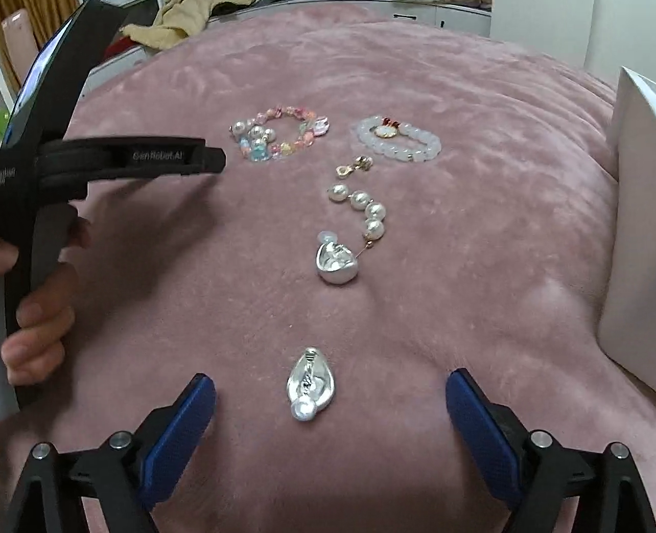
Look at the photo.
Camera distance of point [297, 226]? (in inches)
About 6.8in
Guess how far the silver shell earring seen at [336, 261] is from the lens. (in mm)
About 147mm
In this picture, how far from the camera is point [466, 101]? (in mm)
About 263mm
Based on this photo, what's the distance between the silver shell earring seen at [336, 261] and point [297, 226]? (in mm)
About 39mm
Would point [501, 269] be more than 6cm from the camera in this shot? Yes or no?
Yes
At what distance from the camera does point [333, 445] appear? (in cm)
About 10.0cm
